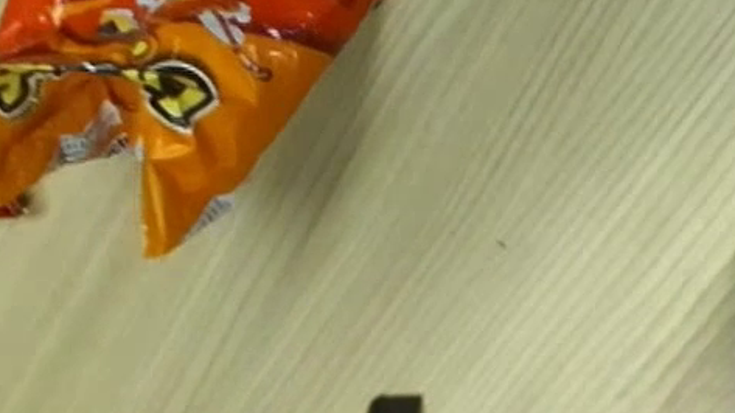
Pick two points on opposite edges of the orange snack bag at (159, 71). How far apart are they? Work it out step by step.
Physical span ≈ 9.6 cm
Edges: (0, 17), (292, 116)
Span in pixels = √((292 - 0)² + (116 - 17)²) = 308 px
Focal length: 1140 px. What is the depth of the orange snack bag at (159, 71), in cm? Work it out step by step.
Distance = focal length · physical span / span in pixels = 1140 · 9.6 / 308 = 35.5 cm
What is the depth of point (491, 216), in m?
0.39
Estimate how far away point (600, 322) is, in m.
0.40
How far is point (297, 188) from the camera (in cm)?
39.9
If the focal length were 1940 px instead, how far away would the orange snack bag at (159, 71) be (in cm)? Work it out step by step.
Distance = focal length · physical span / span in pixels = 1940 · 9.6 / 308 = 60.5 cm
